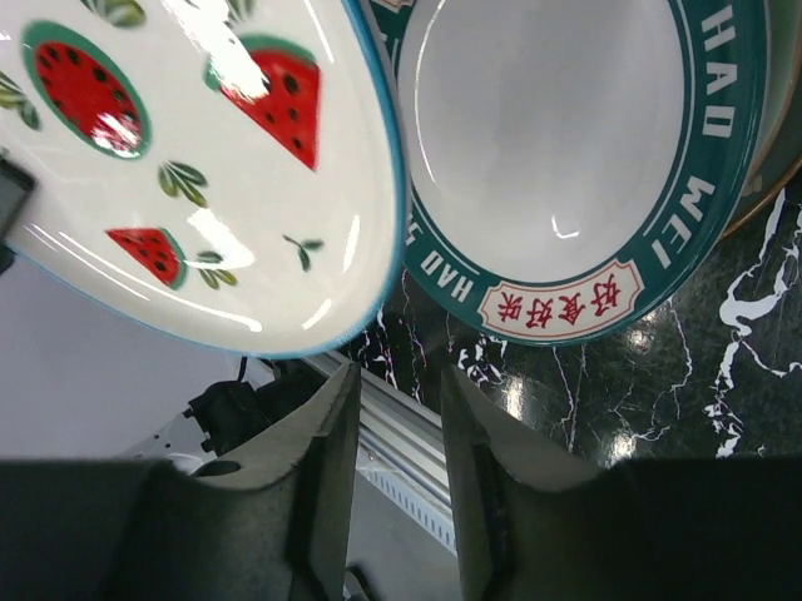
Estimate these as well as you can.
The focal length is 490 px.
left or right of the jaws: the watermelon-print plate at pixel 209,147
left
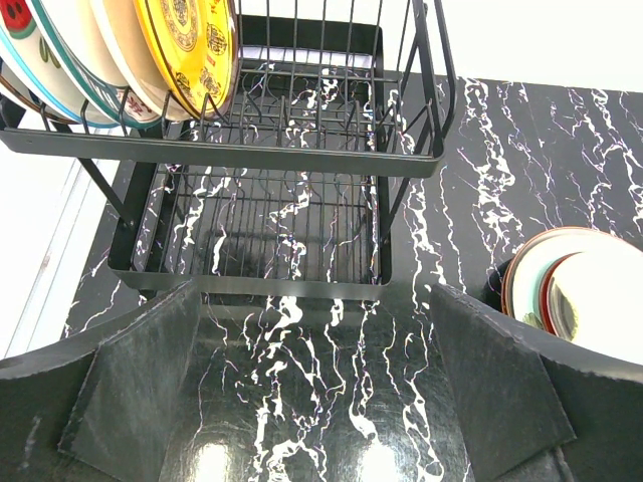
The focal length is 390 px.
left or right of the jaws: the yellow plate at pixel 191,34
left
